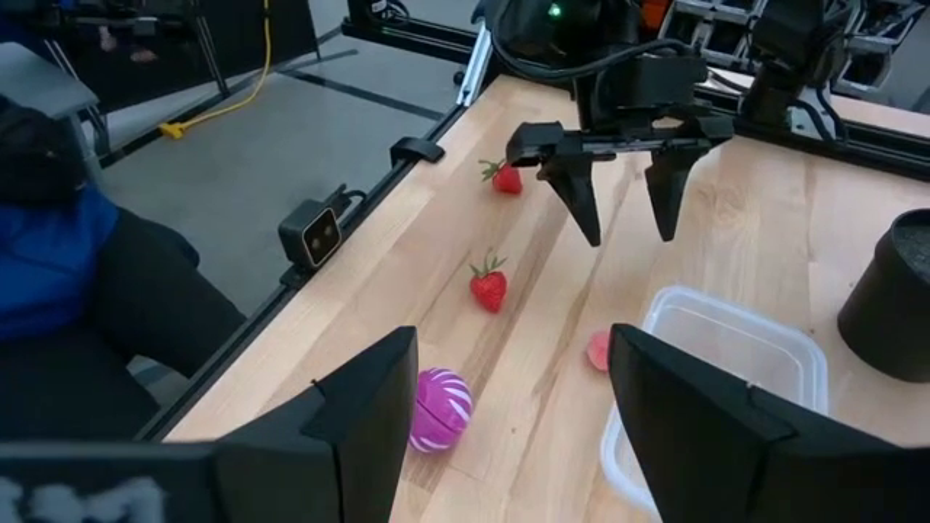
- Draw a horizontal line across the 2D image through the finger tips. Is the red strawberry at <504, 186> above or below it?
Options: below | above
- above
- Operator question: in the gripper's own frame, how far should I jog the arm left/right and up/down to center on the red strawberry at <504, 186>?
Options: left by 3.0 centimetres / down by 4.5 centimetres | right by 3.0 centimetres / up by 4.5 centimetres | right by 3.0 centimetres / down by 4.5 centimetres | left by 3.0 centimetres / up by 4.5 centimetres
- right by 3.0 centimetres / down by 4.5 centimetres
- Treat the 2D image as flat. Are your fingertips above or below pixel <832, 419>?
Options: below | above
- above
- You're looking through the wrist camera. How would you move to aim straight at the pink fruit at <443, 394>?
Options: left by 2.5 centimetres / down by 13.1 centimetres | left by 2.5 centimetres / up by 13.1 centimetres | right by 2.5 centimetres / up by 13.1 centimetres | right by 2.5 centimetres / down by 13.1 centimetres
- left by 2.5 centimetres / down by 13.1 centimetres
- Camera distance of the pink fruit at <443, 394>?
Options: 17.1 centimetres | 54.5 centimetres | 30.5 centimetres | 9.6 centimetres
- 30.5 centimetres
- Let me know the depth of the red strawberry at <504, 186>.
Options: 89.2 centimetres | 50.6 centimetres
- 50.6 centimetres
